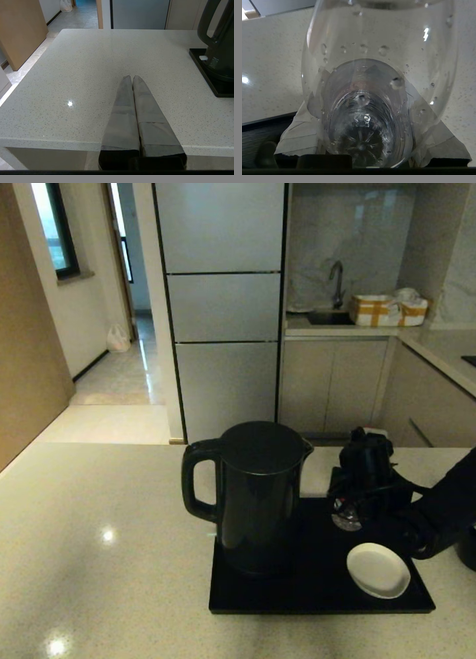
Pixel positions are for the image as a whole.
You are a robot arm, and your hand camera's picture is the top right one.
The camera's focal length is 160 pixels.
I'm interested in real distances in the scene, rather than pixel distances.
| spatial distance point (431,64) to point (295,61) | 19.4 cm |
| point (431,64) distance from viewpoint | 20.4 cm |
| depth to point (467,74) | 23.2 cm |
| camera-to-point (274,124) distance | 20.0 cm |
